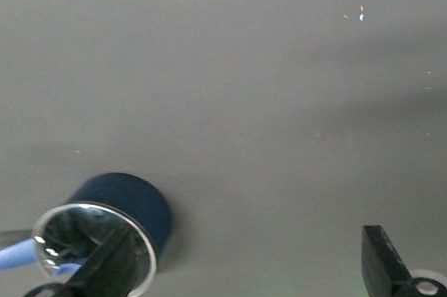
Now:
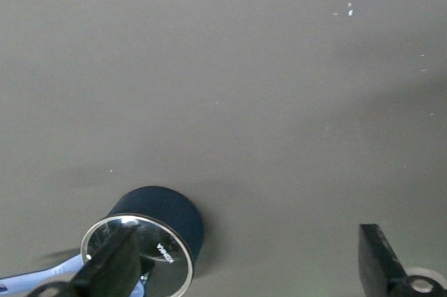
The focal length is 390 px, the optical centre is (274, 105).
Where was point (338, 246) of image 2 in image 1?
[310, 256]
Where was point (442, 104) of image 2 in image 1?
[439, 124]
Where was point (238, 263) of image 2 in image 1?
[203, 263]
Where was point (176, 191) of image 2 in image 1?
[147, 181]
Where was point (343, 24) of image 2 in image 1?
[351, 28]
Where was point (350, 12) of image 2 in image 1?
[361, 16]
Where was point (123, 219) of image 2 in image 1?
[86, 208]
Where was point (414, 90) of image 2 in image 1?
[413, 106]
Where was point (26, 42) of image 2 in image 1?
out of view
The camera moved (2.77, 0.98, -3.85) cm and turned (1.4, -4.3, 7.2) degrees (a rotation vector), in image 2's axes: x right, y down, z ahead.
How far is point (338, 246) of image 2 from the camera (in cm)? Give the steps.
Match in image 1: (310, 256)
Lens distortion: small
Corrected for the turn = (310, 256) rotated by (-1.4, 4.3, -7.2) degrees = (360, 261)
Shift in x = 360 - 338 = 22 px
Pixels from centre = 360 - 274 = 86 px
Depth = (focal length · move right - pixels from centre · move ahead) / shift = (390 · 2.77 - 86 · (-3.85)) / 22 = (1080.3 - (-331.1)) / 22 = 1411.4 / 22 = 64.2 cm
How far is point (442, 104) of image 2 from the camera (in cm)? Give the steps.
Match in image 1: (439, 124)
Lens distortion: small
Corrected for the turn = (439, 124) rotated by (-1.4, 4.3, -7.2) degrees = (477, 111)
Shift in x = 477 - 442 = 35 px
Pixels from centre = 477 - 274 = 203 px
Depth = (focal length · move right - pixels from centre · move ahead) / shift = (390 · 2.77 - 203 · (-3.85)) / 35 = (1080.3 - (-781.55)) / 35 = 1861.85 / 35 = 53.2 cm
